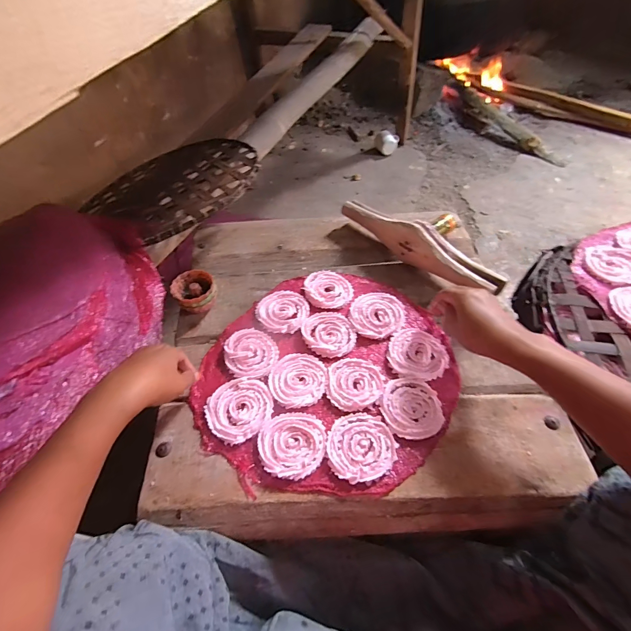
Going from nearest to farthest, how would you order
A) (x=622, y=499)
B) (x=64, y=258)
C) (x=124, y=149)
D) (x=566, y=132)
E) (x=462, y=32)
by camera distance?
(x=622, y=499), (x=64, y=258), (x=124, y=149), (x=566, y=132), (x=462, y=32)

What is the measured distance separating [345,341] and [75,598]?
1.200 feet

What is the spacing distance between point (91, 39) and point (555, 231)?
3.961 feet

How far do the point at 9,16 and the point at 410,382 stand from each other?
465 millimetres

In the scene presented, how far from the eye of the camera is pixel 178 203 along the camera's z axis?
1.921 feet

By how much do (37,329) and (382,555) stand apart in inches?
19.62

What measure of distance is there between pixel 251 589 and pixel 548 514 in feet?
1.107

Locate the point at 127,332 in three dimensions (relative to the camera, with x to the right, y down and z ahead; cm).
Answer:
(-25.3, 2.3, 45.2)

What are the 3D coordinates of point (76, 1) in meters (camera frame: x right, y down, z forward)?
(-0.155, -0.203, 0.218)

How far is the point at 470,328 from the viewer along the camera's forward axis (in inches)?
15.68

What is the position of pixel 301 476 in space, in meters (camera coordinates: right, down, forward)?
(-0.016, 0.180, 0.377)

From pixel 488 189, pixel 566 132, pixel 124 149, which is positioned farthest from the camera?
pixel 566 132

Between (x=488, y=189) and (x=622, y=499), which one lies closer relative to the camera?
(x=622, y=499)

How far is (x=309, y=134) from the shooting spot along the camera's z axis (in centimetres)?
153.2

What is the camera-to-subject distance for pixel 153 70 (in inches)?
40.04

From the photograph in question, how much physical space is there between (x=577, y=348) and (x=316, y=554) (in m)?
0.431

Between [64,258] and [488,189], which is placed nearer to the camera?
[64,258]

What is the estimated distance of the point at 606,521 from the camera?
32.9cm

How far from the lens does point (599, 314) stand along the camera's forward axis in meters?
0.479

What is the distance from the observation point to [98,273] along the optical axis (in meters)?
0.477

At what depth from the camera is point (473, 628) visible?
35.3cm

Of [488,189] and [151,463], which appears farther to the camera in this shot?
[488,189]

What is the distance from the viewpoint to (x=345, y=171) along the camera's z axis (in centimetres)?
130.8
